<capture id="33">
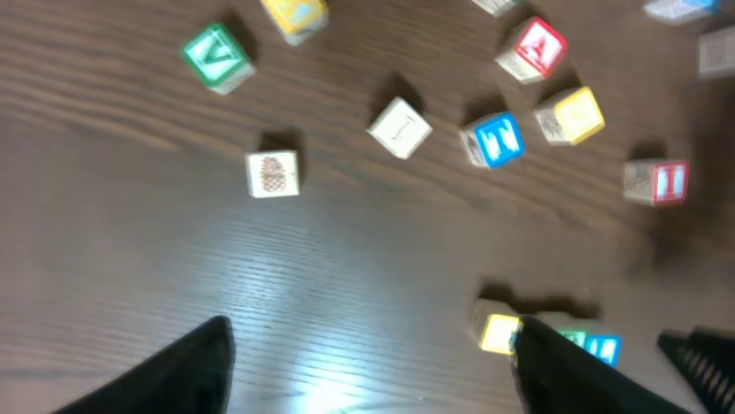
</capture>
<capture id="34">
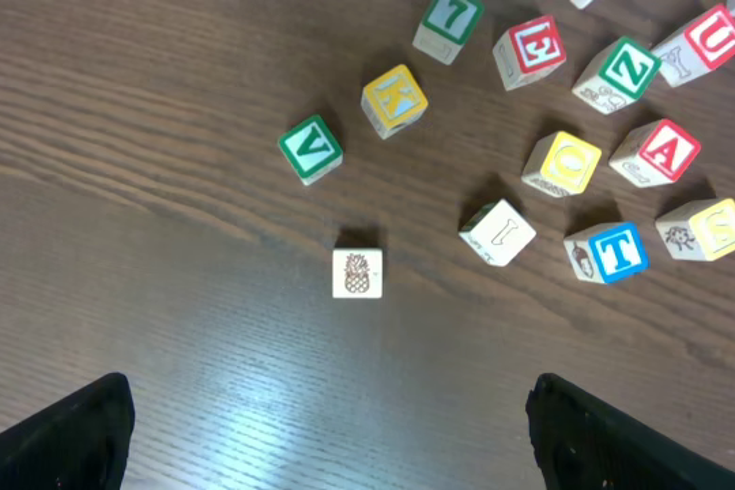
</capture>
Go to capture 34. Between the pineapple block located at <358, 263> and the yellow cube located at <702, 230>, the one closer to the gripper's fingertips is the pineapple block.
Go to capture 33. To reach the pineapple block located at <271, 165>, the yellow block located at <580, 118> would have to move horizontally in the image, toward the left.
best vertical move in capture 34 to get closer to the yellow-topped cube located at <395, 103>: up
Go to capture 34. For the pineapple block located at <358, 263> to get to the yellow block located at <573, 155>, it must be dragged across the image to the right.
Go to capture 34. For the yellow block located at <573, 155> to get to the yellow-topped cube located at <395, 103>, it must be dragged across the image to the left.
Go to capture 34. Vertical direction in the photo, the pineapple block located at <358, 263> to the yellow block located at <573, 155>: up.
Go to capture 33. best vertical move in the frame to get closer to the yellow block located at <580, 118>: up
